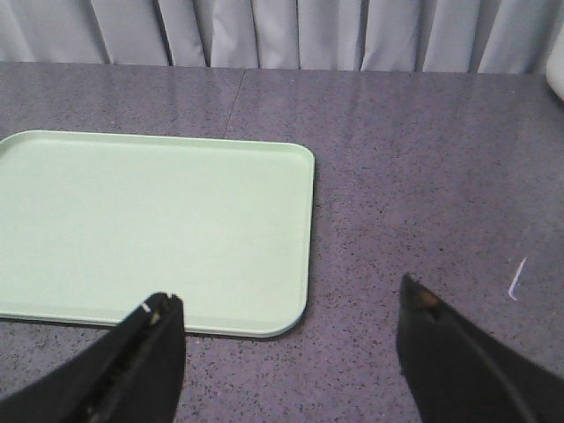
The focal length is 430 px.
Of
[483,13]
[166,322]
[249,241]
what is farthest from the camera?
[483,13]

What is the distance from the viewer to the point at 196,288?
36.3 cm

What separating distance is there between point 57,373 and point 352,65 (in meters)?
0.68

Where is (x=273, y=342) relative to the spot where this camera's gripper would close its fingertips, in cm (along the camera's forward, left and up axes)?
(20.9, 0.7, -7.4)

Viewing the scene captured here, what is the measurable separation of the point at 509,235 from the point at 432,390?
1.201ft

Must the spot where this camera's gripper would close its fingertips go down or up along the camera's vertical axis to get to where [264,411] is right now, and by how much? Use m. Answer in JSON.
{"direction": "down", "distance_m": 0.106}

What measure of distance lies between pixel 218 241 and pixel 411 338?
31.3 centimetres

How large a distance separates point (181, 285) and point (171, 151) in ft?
0.68

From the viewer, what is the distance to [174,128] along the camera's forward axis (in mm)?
566

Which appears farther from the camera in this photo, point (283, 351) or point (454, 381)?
point (283, 351)

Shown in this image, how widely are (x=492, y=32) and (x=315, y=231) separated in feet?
1.52

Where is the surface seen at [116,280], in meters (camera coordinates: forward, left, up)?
(0.369, 0.137, -0.067)

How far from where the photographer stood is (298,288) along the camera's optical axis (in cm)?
36.0

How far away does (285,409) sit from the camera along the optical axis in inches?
11.34

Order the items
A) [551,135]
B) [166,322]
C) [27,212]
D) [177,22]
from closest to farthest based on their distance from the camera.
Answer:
[166,322], [27,212], [551,135], [177,22]

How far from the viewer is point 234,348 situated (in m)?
0.32

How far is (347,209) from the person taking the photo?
44.0 cm

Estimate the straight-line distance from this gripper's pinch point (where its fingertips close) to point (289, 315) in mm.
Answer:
231

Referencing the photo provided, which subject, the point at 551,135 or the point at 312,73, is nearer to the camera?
the point at 551,135

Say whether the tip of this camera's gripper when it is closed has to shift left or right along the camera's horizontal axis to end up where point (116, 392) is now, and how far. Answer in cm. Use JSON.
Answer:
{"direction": "left", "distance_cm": 3.1}

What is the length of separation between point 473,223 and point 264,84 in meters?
0.38

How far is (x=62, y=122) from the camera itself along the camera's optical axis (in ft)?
1.89

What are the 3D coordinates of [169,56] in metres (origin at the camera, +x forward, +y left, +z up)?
(0.734, 0.184, 0.243)

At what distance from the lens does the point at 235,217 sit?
0.43m

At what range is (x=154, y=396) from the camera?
95mm

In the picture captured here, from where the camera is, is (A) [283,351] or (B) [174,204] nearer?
(A) [283,351]

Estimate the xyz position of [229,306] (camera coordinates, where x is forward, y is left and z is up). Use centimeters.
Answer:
(34.9, 4.0, -8.4)
